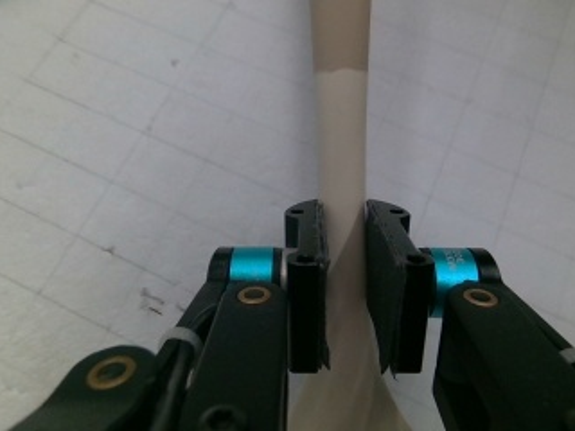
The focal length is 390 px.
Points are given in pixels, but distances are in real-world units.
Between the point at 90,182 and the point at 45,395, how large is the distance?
6.3cm

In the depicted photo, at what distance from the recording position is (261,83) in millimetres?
138

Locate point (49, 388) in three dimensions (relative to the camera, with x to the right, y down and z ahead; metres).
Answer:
(-0.066, 0.048, 0.111)

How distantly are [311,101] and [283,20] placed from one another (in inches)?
1.43

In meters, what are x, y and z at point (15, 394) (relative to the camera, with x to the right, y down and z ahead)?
(-0.075, 0.049, 0.110)

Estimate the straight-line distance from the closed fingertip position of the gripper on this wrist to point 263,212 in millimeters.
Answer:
27

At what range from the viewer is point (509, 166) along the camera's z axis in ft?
0.42

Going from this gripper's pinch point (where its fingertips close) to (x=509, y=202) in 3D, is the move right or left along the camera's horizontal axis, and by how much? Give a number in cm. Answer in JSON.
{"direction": "right", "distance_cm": 5.8}

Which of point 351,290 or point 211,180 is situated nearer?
point 351,290

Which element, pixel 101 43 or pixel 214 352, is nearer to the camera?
pixel 214 352

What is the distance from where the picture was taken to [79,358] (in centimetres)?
11.3

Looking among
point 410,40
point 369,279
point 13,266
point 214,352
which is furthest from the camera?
point 410,40

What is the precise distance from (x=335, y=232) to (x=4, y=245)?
102 mm

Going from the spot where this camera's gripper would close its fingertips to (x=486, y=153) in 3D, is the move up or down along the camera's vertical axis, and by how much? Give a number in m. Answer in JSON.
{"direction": "up", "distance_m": 0.029}

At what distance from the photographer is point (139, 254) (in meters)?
0.12

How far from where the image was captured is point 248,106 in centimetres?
13.5

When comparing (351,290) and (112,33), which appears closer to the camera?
(351,290)

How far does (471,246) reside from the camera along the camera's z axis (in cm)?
12.0

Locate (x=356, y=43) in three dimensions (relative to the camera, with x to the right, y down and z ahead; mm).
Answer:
(18, -45, 100)

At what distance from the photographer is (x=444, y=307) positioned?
0.07 meters

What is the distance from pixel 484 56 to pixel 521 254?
7.4 cm

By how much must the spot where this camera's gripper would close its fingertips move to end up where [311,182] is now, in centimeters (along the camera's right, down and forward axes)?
(-0.7, -1.8, 1.4)

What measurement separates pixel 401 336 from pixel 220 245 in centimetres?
6.8

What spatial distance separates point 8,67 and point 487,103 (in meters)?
0.17

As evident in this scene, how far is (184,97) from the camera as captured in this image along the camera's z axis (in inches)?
5.38

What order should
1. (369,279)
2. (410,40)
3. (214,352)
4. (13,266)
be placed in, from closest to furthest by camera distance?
(214,352) < (369,279) < (13,266) < (410,40)

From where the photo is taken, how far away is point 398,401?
0.321ft
